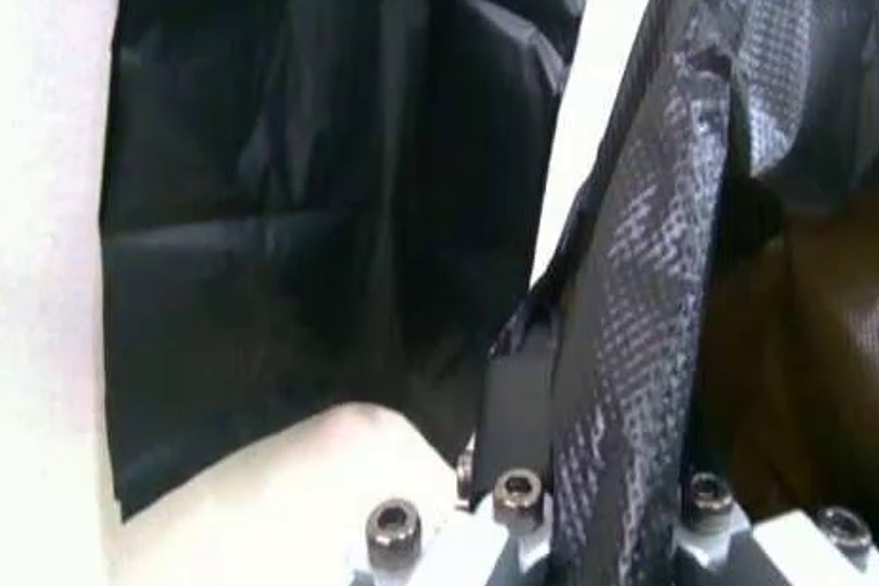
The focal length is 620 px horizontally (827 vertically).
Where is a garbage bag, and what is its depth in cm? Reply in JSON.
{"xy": [345, 56], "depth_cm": 36.7}
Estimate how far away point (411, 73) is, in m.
0.39
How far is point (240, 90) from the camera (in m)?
0.32
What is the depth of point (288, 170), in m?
0.36
